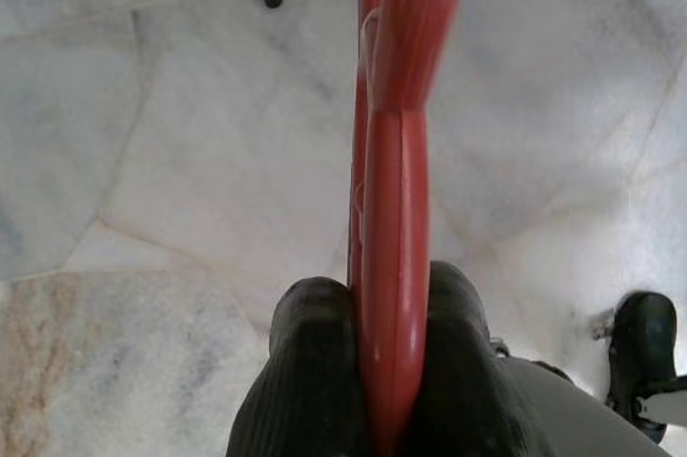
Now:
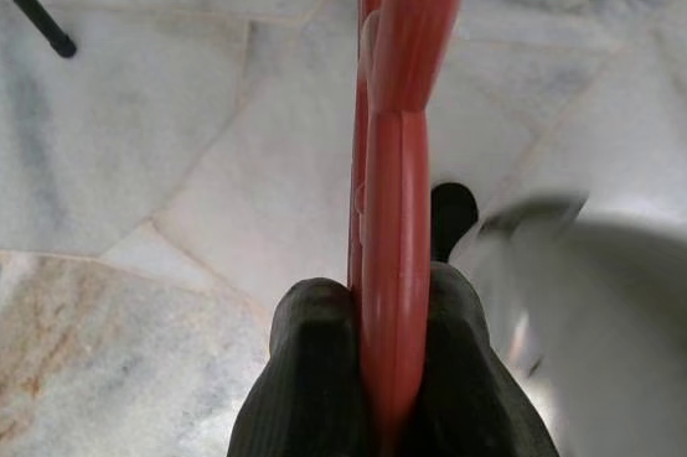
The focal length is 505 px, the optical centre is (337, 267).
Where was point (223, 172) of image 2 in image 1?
[149, 154]
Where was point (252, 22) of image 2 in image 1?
[133, 11]
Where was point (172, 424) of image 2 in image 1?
[173, 399]
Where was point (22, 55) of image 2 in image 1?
out of view
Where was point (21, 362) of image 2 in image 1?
[22, 383]
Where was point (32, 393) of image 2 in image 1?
[40, 409]
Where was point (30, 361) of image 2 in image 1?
[30, 380]
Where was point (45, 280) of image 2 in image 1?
[21, 303]
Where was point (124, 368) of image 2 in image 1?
[115, 361]
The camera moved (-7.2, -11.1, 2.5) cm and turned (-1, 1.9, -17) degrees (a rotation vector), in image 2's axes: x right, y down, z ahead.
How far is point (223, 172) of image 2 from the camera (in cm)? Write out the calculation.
In image 1: (149, 154)
Lens distortion: small
With the camera's turn undone = (149, 154) rotated by (1, -1.9, 17) degrees = (172, 90)
Parallax in y = 90 - 172 = -82 px
Pixels from centre = 90 - 267 = -177 px
Depth = (focal length * move down - pixels from centre * move ahead) / parallax = (505 * (-11.1) - (-177) * 2.5) / (-82) = (-5605.5 - (-442.5)) / (-82) = -5163 / (-82) = 63.0 cm
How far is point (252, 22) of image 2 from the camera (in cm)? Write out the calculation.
In image 1: (133, 11)
Lens distortion: small
With the camera's turn undone = (133, 11) rotated by (1, -1.9, 17) degrees = (199, -55)
Parallax in y = -55 - 22 = -77 px
Pixels from centre = -55 - 267 = -322 px
Depth = (focal length * move down - pixels from centre * move ahead) / parallax = (505 * (-11.1) - (-322) * 2.5) / (-77) = (-5605.5 - (-805)) / (-77) = -4800.5 / (-77) = 62.3 cm
